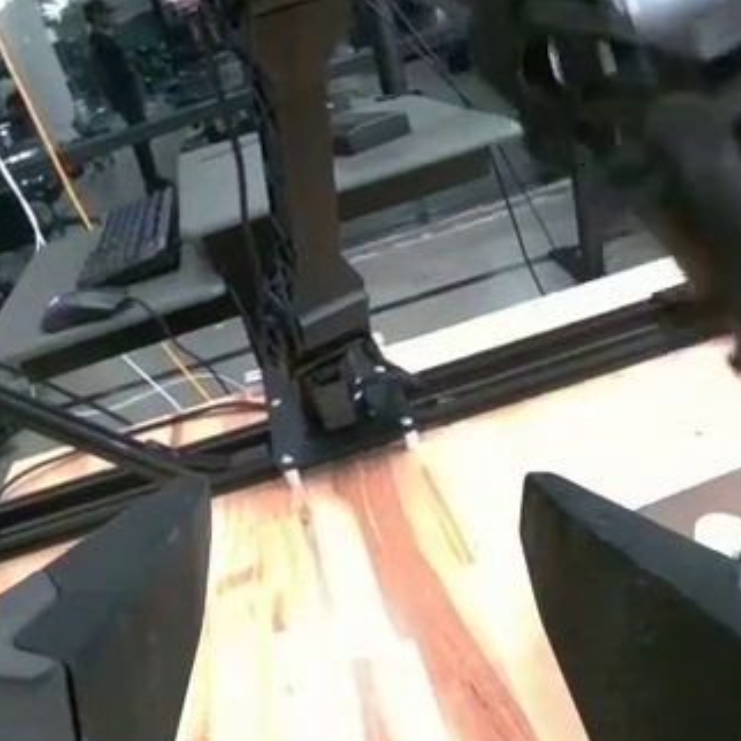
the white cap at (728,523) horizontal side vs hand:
right
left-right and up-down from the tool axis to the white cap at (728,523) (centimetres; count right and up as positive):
[20.5, -15.1]
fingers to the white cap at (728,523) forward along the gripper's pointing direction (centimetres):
23.5
